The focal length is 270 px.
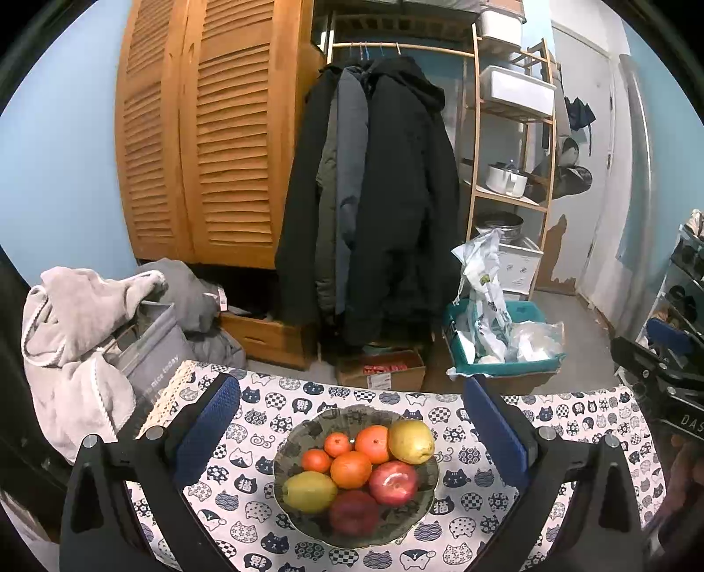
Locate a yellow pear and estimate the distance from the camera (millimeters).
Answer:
(410,436), 333 millimeters

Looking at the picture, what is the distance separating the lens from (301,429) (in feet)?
1.411

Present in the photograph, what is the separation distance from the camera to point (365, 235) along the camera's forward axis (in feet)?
1.906

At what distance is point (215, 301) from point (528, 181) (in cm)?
123.3

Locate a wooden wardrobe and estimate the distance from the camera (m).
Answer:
[207,145], 0.611 m

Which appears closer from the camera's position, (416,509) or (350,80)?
(416,509)

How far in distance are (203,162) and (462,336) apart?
90.9cm

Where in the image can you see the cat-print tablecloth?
(462, 524)

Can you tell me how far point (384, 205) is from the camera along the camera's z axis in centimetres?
56.2

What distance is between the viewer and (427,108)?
56.6cm

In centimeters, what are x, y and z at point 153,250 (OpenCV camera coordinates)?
(-76.2, -18.0, 83.6)

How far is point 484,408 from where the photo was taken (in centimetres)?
8.8

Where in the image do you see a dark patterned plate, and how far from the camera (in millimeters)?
(291, 445), 404 millimeters

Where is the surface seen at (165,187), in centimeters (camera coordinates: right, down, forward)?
(-60.9, -36.2, 68.5)

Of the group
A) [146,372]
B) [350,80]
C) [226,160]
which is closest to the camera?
[146,372]

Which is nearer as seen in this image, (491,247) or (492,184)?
(491,247)

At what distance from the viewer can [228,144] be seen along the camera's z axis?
60.5 cm

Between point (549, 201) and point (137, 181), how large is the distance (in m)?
1.444

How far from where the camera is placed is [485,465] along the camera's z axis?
1.145ft

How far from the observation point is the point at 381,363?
91.8 centimetres

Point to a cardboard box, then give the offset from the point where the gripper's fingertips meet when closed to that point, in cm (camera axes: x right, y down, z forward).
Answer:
[381, 374], offset (9.6, 20.7, 68.3)

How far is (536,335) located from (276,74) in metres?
0.980

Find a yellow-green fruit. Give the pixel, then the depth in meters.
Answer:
(309, 492), 0.295 meters
